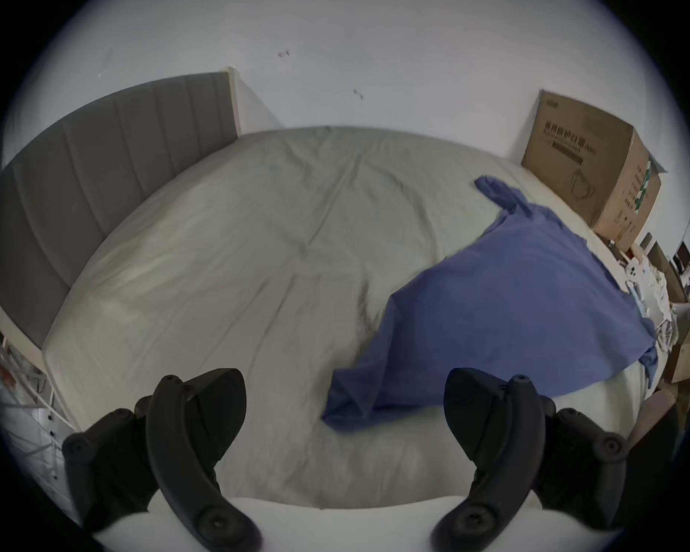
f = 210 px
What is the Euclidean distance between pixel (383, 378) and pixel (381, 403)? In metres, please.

0.018 m

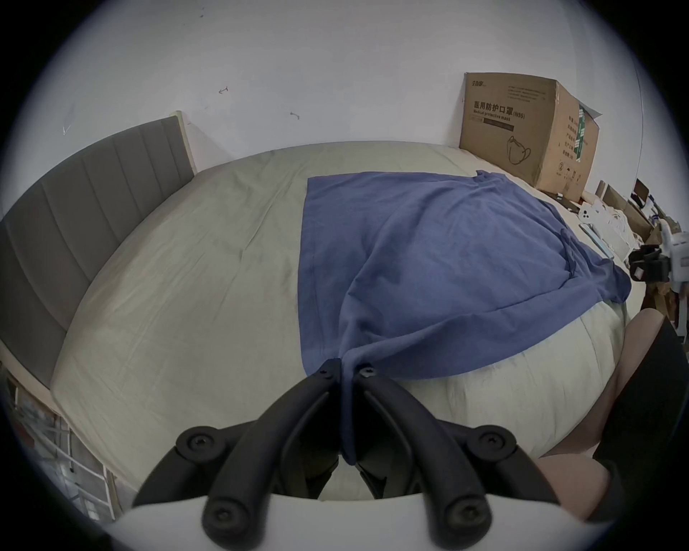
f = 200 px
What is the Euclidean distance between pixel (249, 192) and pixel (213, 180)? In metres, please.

0.343 m

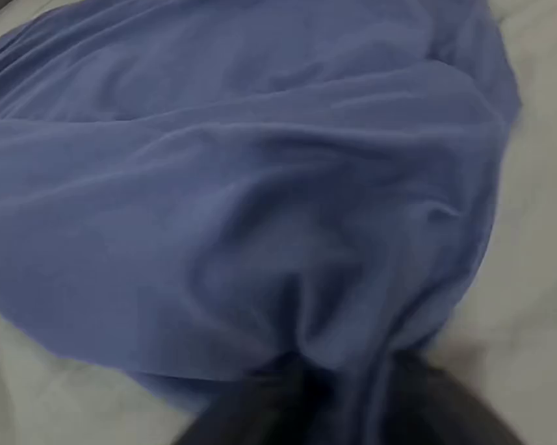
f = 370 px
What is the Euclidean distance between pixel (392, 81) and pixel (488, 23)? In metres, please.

0.100 m

